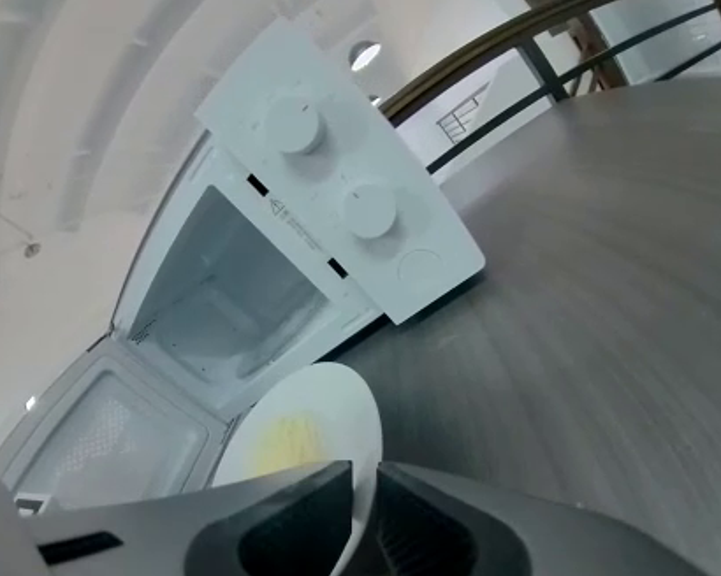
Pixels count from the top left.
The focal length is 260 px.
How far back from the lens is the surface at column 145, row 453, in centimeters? 25.9 cm
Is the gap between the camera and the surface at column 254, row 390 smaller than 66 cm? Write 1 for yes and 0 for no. 1
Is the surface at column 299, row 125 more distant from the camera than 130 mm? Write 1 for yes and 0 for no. 1
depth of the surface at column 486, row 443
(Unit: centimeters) 11.7 cm
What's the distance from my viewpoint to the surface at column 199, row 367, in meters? 0.405 m
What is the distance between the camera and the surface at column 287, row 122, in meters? 0.170 m
